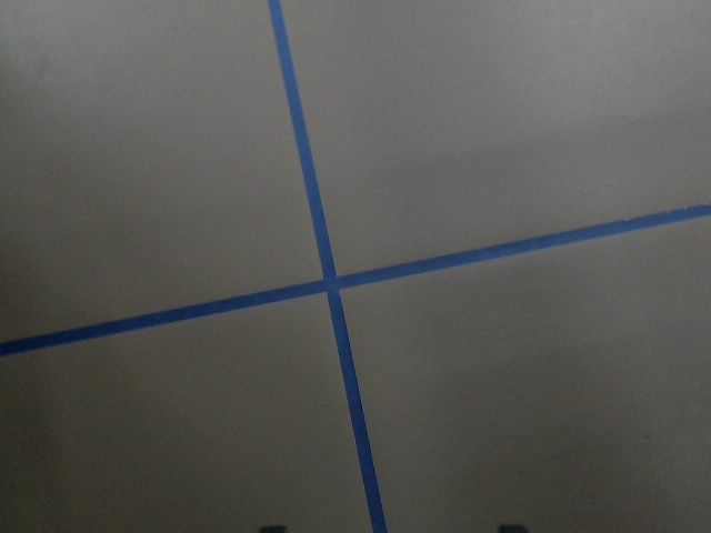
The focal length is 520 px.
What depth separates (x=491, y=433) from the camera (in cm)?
37.8

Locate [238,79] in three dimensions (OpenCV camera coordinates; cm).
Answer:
(-9.3, -15.0, 40.7)

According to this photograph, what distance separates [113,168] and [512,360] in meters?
0.336

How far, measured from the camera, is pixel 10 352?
38.2cm

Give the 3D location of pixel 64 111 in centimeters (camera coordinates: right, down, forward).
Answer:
(-22.8, -12.4, 40.3)

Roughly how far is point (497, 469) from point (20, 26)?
1.656 feet

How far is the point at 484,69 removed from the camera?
1.343 ft

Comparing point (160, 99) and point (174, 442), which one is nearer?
point (174, 442)

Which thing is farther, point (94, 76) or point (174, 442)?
point (94, 76)

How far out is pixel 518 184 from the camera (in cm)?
39.9

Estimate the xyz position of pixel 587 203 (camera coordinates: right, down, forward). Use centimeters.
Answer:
(17.8, -5.1, 39.8)

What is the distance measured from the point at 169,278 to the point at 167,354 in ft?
0.187

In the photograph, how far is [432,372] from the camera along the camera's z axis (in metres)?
0.383

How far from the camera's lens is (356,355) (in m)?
0.384

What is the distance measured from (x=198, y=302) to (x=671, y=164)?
37.9 centimetres

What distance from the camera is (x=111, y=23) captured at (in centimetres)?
41.2

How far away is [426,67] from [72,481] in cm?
40.9

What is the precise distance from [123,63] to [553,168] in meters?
0.347

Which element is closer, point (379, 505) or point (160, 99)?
point (379, 505)

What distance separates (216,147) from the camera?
1.315 ft

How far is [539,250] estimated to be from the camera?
39.3cm
